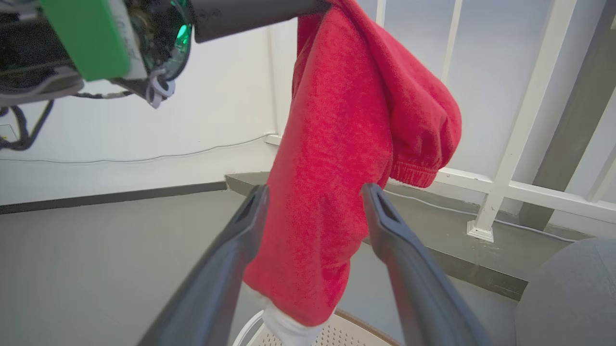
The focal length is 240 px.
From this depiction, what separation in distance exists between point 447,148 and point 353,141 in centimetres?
7.8

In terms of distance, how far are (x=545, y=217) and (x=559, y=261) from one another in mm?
512

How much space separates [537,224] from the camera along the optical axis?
766 millimetres

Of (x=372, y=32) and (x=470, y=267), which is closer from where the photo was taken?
(x=372, y=32)

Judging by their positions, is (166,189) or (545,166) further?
(166,189)

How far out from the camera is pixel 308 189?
15.8 centimetres

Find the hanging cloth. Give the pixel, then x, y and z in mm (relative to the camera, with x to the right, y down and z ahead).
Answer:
(337,159), at (21, -9, 160)

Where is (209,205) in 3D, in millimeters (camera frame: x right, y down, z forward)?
(-423, 144, 1030)

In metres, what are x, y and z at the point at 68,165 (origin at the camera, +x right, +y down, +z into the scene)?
(-1.005, -0.030, 0.966)

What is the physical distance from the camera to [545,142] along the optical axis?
74.8 centimetres

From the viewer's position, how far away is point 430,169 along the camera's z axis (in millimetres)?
183

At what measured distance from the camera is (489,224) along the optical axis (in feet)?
2.271

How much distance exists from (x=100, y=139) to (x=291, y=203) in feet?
3.773

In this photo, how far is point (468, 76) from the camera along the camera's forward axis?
79.1cm

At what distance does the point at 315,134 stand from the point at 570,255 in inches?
20.23

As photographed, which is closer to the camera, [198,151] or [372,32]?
[372,32]

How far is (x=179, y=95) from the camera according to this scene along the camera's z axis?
36.20 inches

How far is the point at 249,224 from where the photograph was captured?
0.085m
